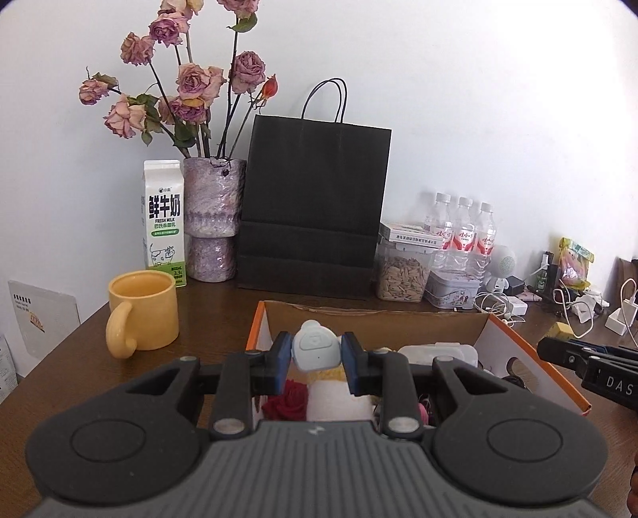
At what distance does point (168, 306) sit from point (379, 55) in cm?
64.5

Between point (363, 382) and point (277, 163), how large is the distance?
18.82 inches

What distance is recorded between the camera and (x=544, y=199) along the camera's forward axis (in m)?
0.645

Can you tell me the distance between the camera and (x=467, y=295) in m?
0.569

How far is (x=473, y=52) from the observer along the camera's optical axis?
524mm

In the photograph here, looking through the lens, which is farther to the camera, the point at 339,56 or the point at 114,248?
the point at 114,248

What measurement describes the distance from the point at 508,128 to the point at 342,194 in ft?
1.648

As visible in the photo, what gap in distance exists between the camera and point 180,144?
470mm

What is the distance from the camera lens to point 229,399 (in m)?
0.069

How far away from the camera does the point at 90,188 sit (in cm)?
58.8

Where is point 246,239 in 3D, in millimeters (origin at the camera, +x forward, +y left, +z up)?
(543, 131, 50)

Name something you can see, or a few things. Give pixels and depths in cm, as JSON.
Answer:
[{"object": "milk carton", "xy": [162, 222], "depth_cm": 46.7}, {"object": "open cardboard box", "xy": [375, 322], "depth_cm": 37.0}, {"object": "yellow mug", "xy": [142, 310], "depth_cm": 30.7}, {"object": "black paper bag", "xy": [315, 207], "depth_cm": 52.9}]

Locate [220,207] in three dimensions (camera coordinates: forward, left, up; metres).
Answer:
(0.514, 0.176, 0.106)

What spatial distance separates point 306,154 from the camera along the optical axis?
50.8 centimetres

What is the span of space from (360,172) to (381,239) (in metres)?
0.132

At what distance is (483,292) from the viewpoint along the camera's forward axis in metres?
0.649

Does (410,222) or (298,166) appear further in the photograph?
(410,222)

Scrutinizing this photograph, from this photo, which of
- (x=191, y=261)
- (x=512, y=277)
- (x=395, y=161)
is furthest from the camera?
(x=512, y=277)
